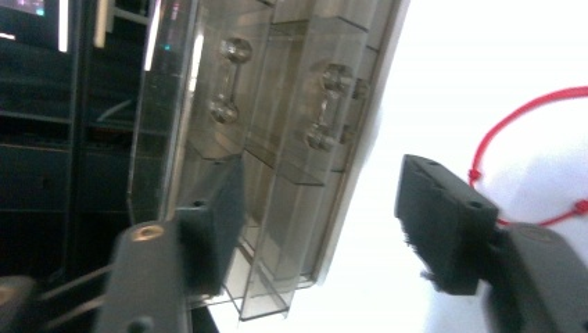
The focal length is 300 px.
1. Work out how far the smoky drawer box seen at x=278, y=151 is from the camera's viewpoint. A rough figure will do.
~15 centimetres.
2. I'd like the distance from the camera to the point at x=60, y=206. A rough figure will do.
~140 centimetres.
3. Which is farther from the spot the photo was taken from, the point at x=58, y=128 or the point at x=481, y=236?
The point at x=58, y=128.
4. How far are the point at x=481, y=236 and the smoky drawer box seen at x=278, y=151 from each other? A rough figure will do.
~10 centimetres.
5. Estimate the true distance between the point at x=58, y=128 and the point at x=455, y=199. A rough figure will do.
~178 centimetres.
